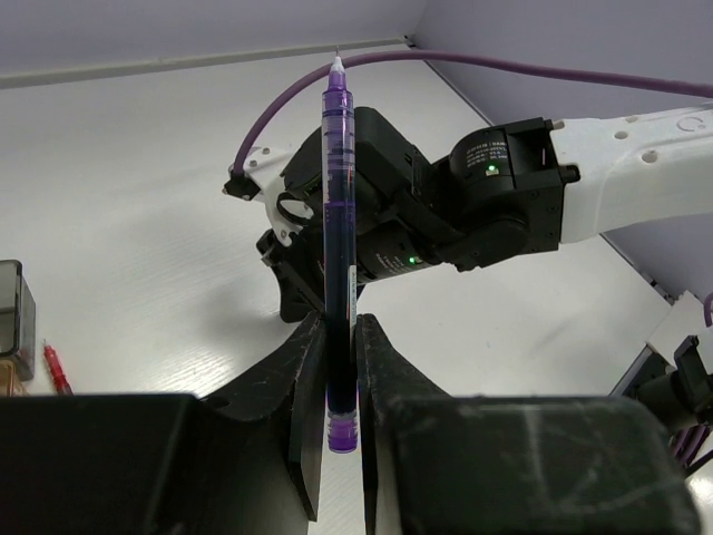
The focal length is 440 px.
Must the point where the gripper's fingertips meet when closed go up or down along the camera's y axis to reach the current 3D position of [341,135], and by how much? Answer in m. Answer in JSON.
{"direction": "up", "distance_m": 0.057}

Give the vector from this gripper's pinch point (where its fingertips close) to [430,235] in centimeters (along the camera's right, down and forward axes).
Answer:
(5.2, -4.1, 13.3)

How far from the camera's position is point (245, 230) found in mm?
500

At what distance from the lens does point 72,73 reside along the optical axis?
1.790 ft

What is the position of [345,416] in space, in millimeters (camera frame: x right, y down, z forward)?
(-4, 43, 131)

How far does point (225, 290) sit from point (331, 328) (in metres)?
0.34

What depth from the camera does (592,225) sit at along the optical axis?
10.51 inches

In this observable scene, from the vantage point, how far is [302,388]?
87 mm

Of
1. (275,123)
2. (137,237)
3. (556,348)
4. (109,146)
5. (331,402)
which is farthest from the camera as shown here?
(275,123)

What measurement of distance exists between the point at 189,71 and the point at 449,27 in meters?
0.54

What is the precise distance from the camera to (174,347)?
40.3 centimetres

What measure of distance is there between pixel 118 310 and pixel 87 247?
7.7cm

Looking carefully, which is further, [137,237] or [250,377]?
[137,237]

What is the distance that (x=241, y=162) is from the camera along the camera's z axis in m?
0.33

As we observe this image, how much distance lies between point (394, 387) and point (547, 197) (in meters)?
0.21

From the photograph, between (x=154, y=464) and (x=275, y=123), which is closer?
(x=154, y=464)

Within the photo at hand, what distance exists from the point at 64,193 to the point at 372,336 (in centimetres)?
46.3

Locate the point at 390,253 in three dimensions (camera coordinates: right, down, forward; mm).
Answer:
(21, -14, 304)

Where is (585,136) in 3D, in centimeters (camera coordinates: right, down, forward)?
(13.5, -8.2, 25.9)

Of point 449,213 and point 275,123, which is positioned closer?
point 449,213

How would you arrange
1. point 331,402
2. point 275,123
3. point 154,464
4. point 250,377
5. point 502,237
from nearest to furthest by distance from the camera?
point 154,464, point 250,377, point 331,402, point 502,237, point 275,123

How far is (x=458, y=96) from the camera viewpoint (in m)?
0.84

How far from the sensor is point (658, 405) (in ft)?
1.69

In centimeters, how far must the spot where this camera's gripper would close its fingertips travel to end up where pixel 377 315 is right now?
35.2

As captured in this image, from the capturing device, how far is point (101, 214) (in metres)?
0.45

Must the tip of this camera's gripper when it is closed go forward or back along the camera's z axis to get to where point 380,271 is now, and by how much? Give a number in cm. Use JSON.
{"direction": "forward", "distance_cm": 17.2}
